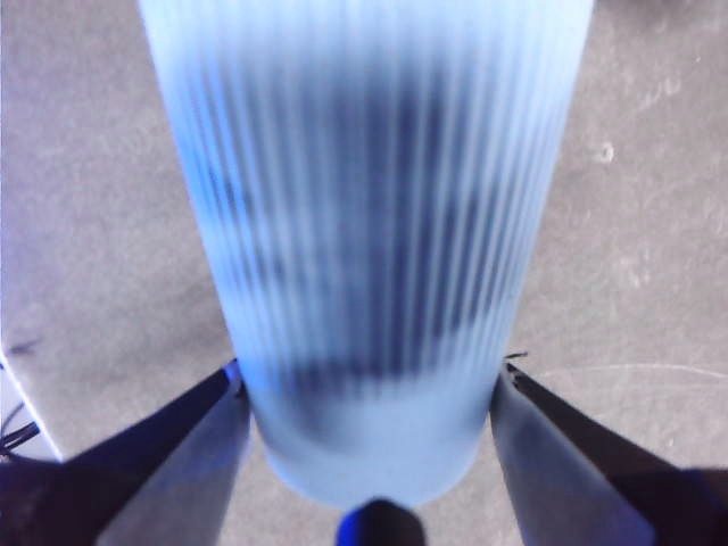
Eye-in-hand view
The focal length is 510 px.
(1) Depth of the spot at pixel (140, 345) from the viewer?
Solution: 19.5 cm.
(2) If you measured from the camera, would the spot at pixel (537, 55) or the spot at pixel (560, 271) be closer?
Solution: The spot at pixel (537, 55).
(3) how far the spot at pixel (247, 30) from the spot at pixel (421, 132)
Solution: 2.4 cm.
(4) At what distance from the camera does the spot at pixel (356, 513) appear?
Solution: 8.3 cm.
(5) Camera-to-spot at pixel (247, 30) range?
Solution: 6.1 cm.
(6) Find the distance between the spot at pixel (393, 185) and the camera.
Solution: 7.0 cm.
